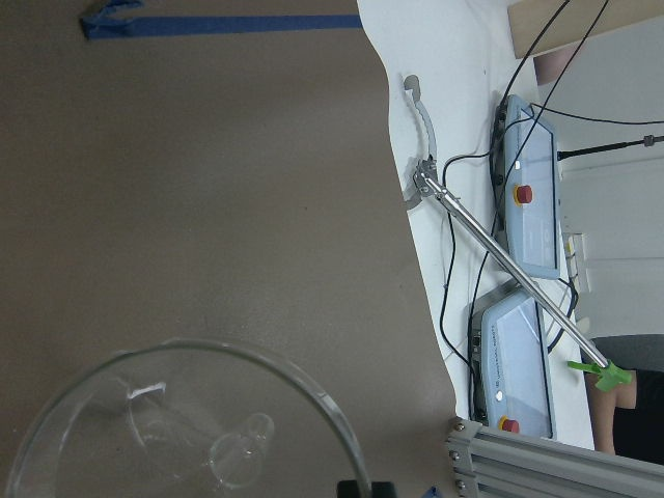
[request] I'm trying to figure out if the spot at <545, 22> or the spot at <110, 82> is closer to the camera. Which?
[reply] the spot at <110, 82>
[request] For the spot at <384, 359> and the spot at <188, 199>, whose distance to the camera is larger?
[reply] the spot at <384, 359>
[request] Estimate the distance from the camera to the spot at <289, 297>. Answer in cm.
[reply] about 31.2 centimeters
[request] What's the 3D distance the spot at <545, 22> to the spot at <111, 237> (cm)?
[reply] about 84.0 centimeters
